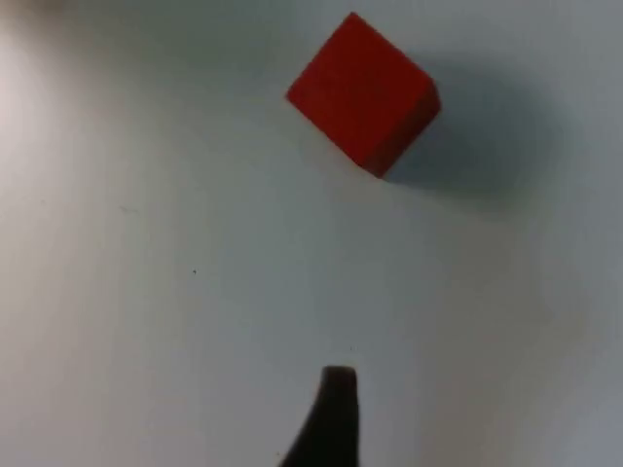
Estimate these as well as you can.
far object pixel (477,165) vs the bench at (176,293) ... bench at (176,293)
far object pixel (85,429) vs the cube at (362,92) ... pixel (85,429)
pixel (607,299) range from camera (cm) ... 27.8
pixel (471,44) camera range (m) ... 0.299
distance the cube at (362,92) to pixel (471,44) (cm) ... 7.6
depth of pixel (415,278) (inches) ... 12.0
